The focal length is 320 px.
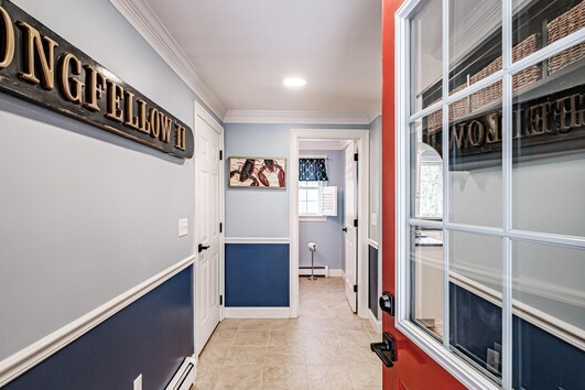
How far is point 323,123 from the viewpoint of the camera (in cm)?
361

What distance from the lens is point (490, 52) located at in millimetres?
704

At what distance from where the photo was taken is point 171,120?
1977 mm

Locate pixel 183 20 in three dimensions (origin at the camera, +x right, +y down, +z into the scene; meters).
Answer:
(-0.58, -0.94, 1.70)

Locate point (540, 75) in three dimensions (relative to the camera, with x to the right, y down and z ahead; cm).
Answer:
(47, -23, 58)

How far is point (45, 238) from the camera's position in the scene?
3.39 ft

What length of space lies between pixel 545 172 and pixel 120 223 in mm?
1534

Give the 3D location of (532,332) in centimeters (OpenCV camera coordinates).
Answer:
(48, 27, 63)

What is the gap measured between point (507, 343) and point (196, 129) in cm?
248

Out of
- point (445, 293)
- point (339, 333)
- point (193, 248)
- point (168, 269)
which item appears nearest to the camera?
point (445, 293)

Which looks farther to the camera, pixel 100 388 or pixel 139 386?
pixel 139 386

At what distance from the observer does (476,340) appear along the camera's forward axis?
0.76 m

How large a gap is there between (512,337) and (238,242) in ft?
10.4

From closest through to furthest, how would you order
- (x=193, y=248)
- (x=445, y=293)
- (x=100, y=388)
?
(x=445, y=293)
(x=100, y=388)
(x=193, y=248)

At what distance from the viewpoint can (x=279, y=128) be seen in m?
3.61

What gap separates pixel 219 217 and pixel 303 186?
8.06 feet

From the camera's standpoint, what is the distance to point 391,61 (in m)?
1.00

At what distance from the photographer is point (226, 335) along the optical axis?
3205mm

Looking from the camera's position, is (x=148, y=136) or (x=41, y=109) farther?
(x=148, y=136)

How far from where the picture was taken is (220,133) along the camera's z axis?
347 cm

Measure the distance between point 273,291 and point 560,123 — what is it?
3.40 meters

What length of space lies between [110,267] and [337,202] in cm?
441

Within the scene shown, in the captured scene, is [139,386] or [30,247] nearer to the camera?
[30,247]
